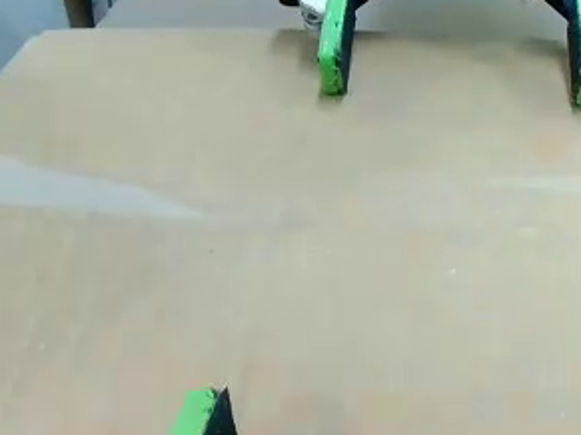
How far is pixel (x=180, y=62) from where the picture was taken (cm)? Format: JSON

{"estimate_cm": 26.8}

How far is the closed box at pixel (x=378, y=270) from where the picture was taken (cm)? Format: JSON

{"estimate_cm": 18.2}

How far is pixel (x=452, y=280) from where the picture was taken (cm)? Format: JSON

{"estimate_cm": 17.7}

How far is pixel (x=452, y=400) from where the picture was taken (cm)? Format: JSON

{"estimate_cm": 15.1}

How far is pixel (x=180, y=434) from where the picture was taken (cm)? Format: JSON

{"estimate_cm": 12.3}

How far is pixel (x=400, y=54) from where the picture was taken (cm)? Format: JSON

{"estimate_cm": 28.1}

